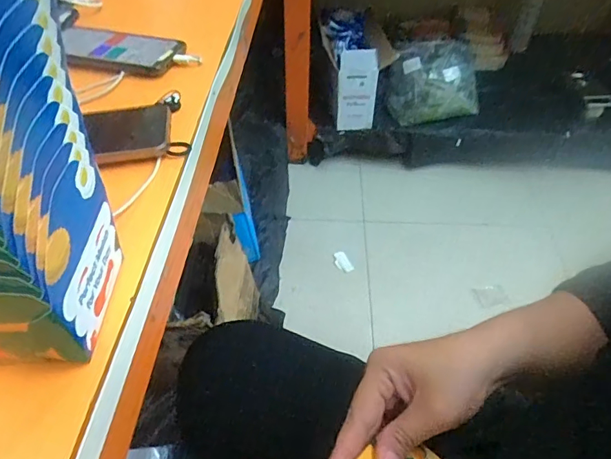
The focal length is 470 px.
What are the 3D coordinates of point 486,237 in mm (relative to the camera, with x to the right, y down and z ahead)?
(590, 26, 1530)

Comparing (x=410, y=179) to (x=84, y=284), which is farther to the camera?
(x=410, y=179)

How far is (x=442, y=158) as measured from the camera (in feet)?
5.297

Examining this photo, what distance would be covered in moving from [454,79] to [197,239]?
3.130 feet

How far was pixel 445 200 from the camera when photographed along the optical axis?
1557 mm

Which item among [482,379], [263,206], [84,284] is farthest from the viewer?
[263,206]

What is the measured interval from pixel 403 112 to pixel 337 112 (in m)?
0.221

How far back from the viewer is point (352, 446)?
0.298 meters

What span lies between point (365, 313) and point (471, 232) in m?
0.439

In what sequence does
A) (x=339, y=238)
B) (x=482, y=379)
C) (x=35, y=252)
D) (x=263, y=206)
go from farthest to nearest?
(x=339, y=238) > (x=263, y=206) > (x=482, y=379) > (x=35, y=252)

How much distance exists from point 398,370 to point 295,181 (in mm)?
1317

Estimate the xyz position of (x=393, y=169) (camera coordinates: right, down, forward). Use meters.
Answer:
(0.303, -0.209, 1.629)

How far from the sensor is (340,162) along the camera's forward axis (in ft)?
5.415

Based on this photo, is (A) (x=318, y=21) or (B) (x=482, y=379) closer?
(B) (x=482, y=379)

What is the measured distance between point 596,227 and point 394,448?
1591 mm

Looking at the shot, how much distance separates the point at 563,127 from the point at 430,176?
0.434 meters

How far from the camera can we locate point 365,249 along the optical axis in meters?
1.488

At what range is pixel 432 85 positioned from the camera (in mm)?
1491

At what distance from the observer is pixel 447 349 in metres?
0.325

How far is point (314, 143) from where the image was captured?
1.679 m

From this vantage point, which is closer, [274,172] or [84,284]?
[84,284]

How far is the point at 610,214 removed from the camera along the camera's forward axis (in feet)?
5.135

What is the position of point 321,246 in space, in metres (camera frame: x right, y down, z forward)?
(0.052, 0.054, 1.472)
